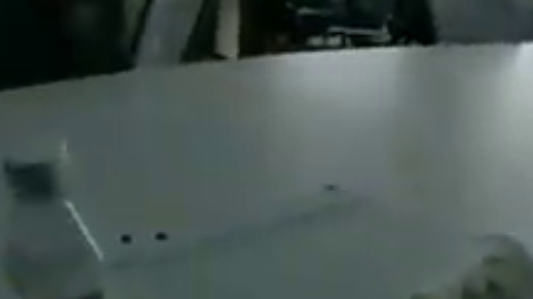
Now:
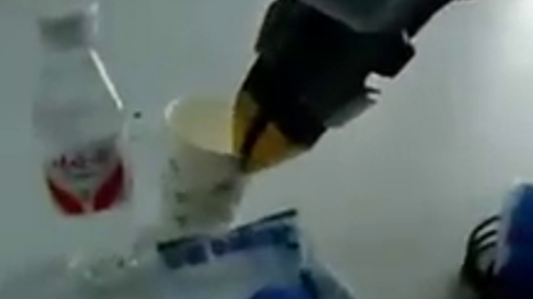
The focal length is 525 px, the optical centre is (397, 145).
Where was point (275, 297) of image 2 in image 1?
out of view
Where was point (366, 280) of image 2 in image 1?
out of view
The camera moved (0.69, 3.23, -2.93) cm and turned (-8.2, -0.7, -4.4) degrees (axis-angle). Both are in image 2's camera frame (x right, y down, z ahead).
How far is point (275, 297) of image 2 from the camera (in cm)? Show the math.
Same point in image 1: out of view, so can't triangulate
Estimated depth ≈ 29.2 cm
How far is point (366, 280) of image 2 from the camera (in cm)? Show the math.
Same point in image 1: out of view, so can't triangulate
Estimated depth ≈ 33.8 cm
